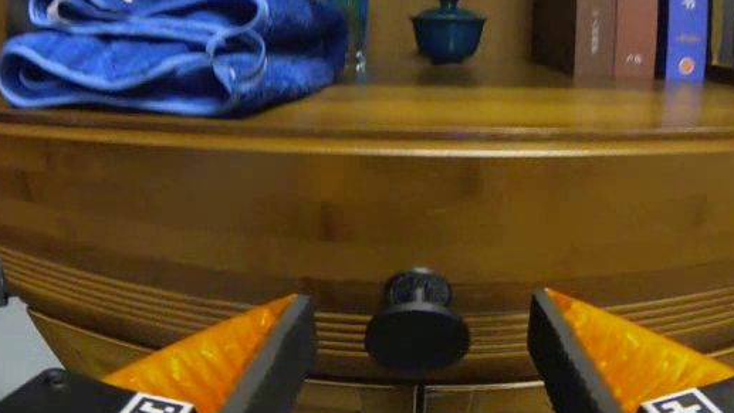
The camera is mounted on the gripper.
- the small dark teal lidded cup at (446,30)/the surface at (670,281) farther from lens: small dark teal lidded cup at (446,30)
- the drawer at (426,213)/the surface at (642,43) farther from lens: surface at (642,43)
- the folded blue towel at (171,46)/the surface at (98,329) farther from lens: surface at (98,329)
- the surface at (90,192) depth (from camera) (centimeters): 19.7
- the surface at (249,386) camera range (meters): 0.101
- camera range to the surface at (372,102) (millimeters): 224
